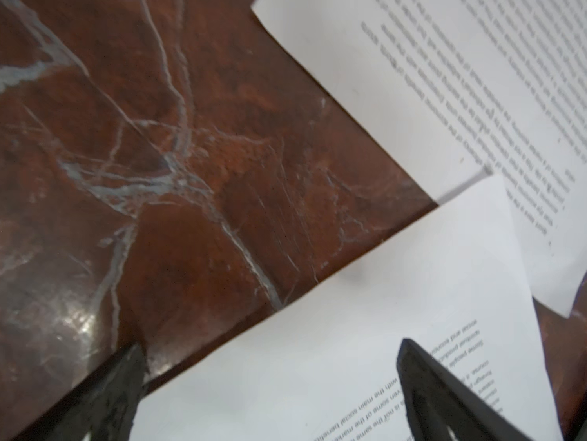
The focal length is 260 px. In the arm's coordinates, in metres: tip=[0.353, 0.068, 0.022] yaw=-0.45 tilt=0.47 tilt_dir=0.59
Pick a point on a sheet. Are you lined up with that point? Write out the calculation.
Sheet: pixel (303, 379)
Where the gripper would land: (258, 335)
Offset right in the picture ≈ 0.019 m
Offset up in the picture ≈ -0.022 m
Picture right, in the arm's axes = (cos(yaw), sin(yaw)) = (cos(-0.45), sin(-0.45)) = (0.900, -0.435)
Picture up, in the arm's axes = (-sin(yaw), cos(yaw)) = (0.435, 0.900)
Move = offset right × picture right + offset up × picture up = 0.019 × (0.900, -0.435) + (-0.022) × (0.435, 0.900) = (0.008, -0.028) m
Goal = tip + move = (0.353, 0.068) + (0.008, -0.028) = (0.361, 0.040) m
Length of the move = √(0.008² + (-0.028)²) = 0.029 m
Lined up (within 0.02 m)? 0.029 ≥ 0.02, so no
